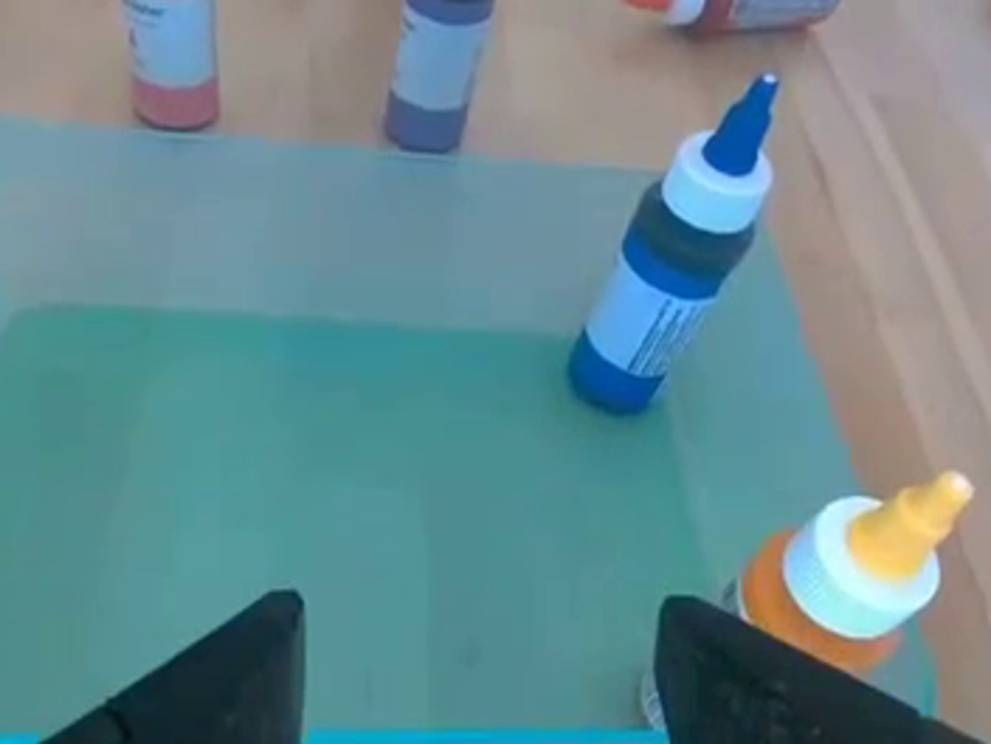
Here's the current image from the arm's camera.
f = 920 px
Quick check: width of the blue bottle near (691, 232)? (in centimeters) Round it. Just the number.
3
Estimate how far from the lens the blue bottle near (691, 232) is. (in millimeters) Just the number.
262
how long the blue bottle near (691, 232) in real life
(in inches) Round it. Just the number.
5
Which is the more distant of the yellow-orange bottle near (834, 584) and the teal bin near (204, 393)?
teal bin
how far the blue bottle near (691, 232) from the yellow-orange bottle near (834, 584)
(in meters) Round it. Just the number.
0.12
